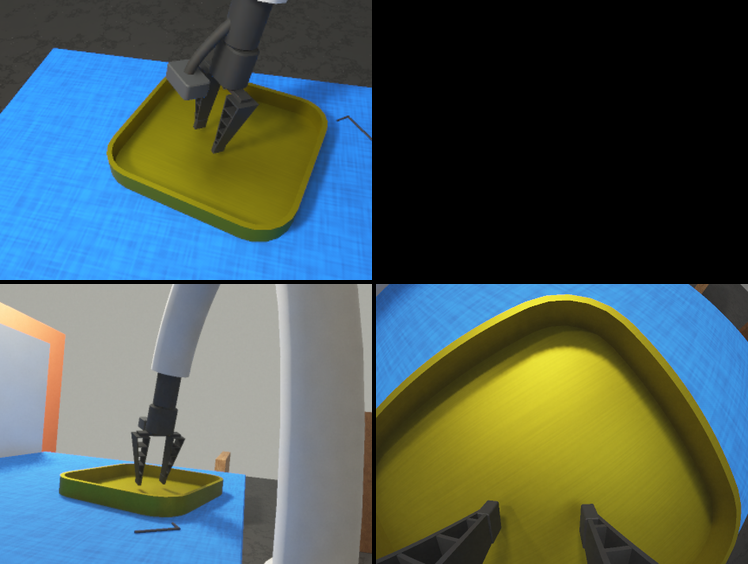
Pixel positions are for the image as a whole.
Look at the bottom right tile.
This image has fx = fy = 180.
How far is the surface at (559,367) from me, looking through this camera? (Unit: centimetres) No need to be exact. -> 13
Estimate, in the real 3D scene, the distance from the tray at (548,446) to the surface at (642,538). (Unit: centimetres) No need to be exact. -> 10
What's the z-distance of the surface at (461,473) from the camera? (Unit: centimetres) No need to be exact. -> 11
